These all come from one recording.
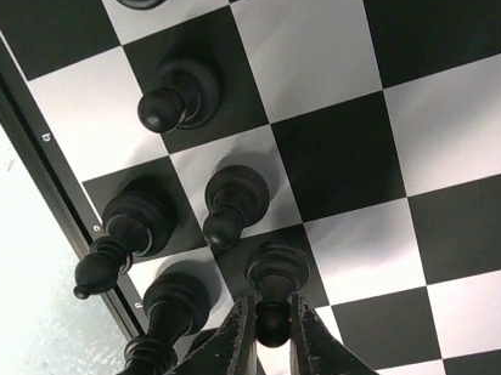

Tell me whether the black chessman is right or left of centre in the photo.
left
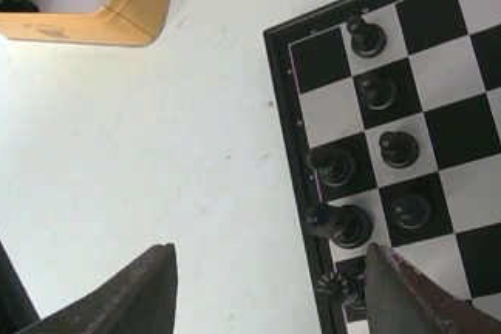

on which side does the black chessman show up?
right
